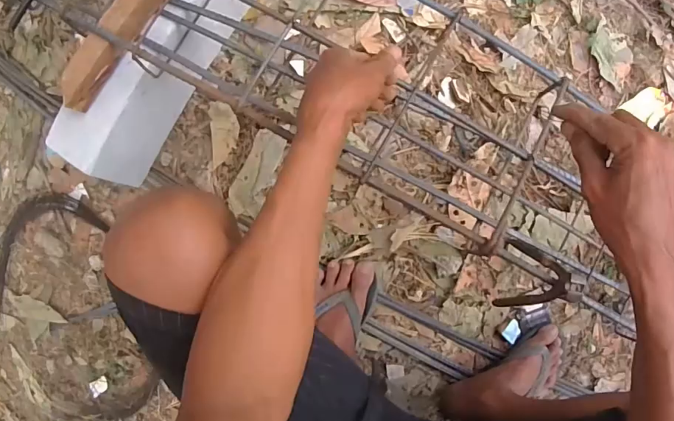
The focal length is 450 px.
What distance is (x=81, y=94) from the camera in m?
0.492

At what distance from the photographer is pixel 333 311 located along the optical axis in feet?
2.228

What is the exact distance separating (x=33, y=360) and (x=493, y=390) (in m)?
0.834

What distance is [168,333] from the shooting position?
343 millimetres

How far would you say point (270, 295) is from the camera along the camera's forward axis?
0.323m

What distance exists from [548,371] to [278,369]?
568mm

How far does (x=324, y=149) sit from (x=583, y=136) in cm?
21.0

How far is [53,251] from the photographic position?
701 mm

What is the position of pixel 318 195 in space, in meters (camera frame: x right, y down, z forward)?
(-0.015, -0.012, 0.363)

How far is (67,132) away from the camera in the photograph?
0.526 m

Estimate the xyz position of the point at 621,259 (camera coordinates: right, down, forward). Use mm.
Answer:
(203, 37, 279)

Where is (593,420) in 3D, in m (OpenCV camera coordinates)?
(0.279, 0.241, 0.409)

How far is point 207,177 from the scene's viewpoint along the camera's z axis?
74.8 centimetres

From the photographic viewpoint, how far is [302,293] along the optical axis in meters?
0.336

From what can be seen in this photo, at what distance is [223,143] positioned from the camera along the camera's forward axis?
0.739 m
